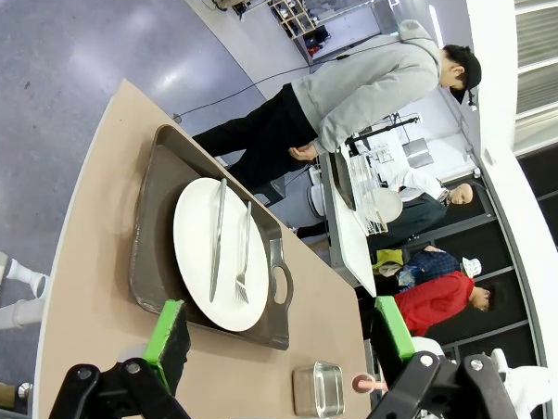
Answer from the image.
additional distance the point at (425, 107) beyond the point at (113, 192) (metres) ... 4.01
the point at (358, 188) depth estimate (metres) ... 1.96
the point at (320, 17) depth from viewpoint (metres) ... 4.35
